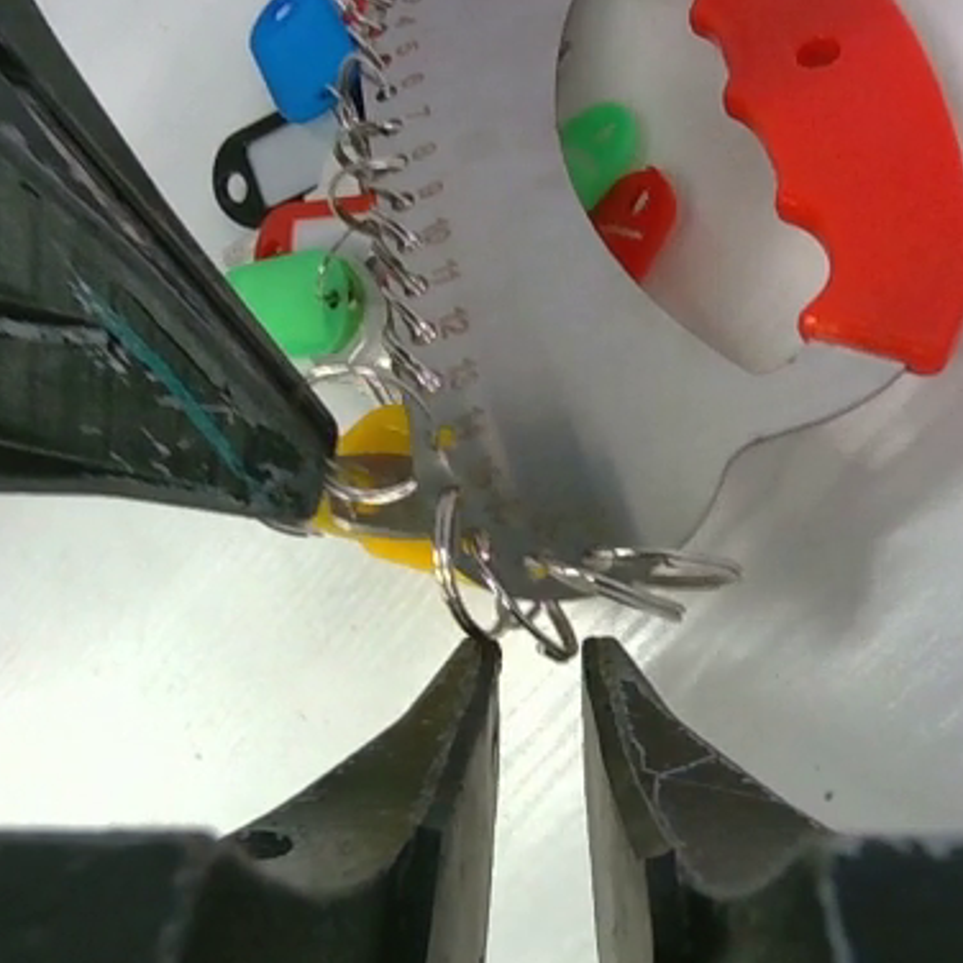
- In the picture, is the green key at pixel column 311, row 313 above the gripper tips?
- Yes.
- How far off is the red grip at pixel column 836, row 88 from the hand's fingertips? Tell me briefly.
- Approximately 96 mm.
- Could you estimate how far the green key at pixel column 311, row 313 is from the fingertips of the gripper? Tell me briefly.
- Roughly 91 mm.
